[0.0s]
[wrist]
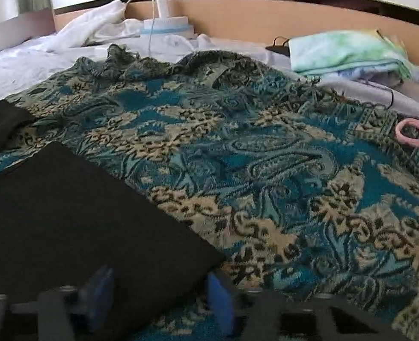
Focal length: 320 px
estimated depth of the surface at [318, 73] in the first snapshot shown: 16.8 inches
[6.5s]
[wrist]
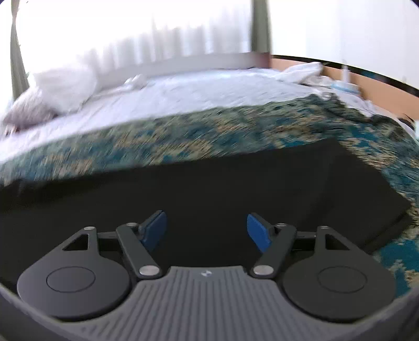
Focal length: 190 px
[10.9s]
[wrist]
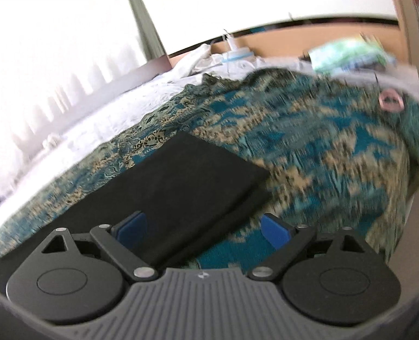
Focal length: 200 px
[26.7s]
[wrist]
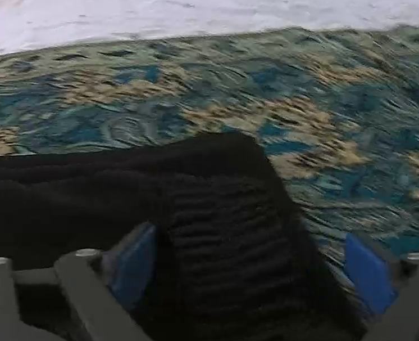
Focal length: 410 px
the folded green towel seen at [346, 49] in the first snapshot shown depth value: 16.4 inches
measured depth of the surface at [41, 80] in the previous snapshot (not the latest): 40.9 inches
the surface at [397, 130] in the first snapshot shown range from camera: 11.2 inches
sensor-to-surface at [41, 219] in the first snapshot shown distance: 7.4 inches
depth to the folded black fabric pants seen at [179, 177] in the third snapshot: 9.7 inches
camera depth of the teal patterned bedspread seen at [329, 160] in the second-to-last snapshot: 6.9 inches
